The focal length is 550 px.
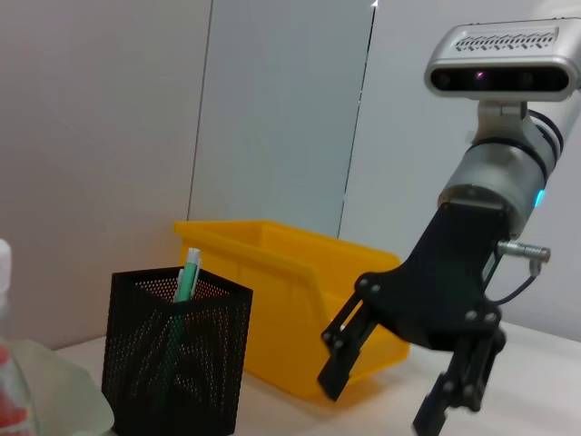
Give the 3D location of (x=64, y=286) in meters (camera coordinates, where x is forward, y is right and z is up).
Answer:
(0.510, -0.202, -0.060)

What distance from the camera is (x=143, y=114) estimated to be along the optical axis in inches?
21.54

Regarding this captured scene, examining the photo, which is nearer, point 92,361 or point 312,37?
point 92,361

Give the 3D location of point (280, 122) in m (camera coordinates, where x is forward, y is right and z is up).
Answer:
(0.753, -0.005, 0.135)

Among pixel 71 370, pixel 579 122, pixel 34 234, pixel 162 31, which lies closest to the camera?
pixel 71 370

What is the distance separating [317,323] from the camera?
0.45m

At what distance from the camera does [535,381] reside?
613 millimetres

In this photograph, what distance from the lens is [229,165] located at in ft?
2.22

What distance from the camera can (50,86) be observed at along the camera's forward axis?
459mm

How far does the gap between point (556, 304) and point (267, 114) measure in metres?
0.51

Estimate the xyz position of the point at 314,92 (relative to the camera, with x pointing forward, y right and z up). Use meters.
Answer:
(0.815, 0.044, 0.189)

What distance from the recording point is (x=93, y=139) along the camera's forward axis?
504mm

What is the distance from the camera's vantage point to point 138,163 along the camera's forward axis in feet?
1.81

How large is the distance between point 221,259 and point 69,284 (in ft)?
0.46

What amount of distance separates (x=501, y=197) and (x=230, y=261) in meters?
0.26

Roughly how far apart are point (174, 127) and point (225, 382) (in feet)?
0.97

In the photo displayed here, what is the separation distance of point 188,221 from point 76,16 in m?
0.25

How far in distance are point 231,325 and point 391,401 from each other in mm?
206

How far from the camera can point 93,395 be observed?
0.34 m

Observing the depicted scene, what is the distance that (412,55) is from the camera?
908mm

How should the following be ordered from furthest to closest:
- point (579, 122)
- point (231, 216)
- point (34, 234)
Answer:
point (579, 122)
point (231, 216)
point (34, 234)

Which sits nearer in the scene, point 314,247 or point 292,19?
point 314,247
